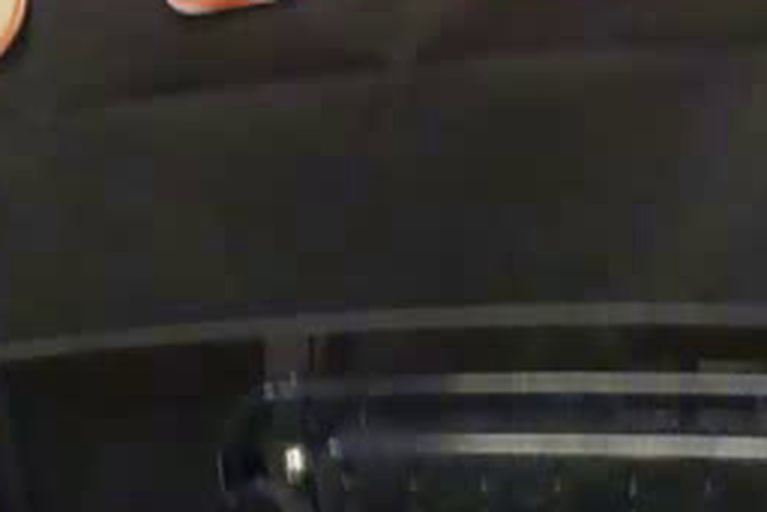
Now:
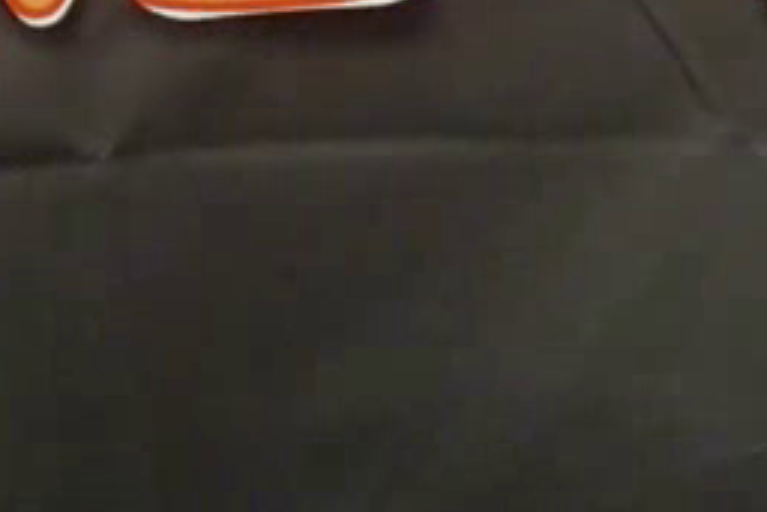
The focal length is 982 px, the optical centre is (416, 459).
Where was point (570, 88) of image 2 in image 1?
[729, 16]
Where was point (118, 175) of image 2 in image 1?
[417, 79]
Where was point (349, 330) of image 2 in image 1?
[583, 189]
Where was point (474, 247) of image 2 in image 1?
[670, 127]
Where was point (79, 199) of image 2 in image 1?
[388, 96]
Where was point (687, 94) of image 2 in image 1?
out of view
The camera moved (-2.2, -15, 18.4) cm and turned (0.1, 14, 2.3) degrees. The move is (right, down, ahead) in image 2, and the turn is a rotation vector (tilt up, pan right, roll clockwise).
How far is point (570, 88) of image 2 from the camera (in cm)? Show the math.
Match in image 1: (729, 16)
Lens distortion: too large to triangulate
Depth by eye ≈ 44.1 cm
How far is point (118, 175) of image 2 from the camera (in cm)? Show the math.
Match in image 1: (417, 79)
Lens distortion: too large to triangulate
Depth by eye ≈ 47.9 cm
